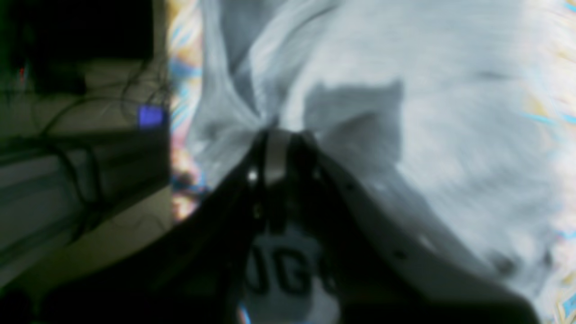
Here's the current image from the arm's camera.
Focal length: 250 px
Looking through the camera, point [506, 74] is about 13.5 centimetres away.
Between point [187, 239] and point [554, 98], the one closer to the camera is point [187, 239].
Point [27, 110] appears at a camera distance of 88.5 centimetres.
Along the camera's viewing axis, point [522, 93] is 13.7 centimetres out.
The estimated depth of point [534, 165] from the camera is 14.5 centimetres.
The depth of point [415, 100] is 14.1 centimetres.
